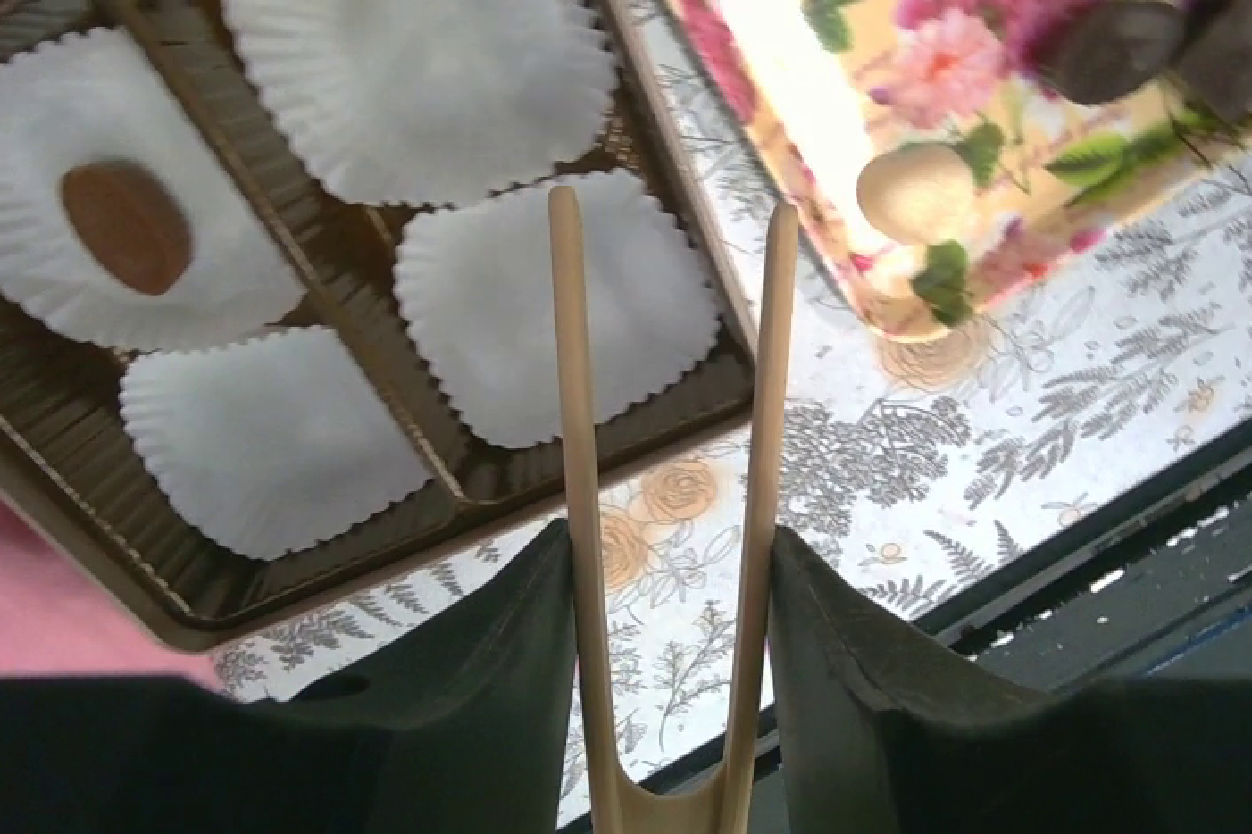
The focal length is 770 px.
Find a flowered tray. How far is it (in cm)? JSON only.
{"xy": [854, 79], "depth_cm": 22.2}
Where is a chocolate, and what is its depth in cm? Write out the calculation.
Location: (124, 213)
Edges: (90, 253), (167, 192)
Apparent size = sqrt((167 - 90)^2 + (253 - 192)^2) = 98 px
True size ≈ 2.7 cm
Depth = focal length * true size / apparent size = 770 * 2.7 / 98 = 21.2 cm
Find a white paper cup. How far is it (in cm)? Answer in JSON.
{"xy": [70, 108], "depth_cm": 20.6}
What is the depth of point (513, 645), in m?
0.087
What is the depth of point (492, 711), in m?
0.076
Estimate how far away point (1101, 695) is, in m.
0.035
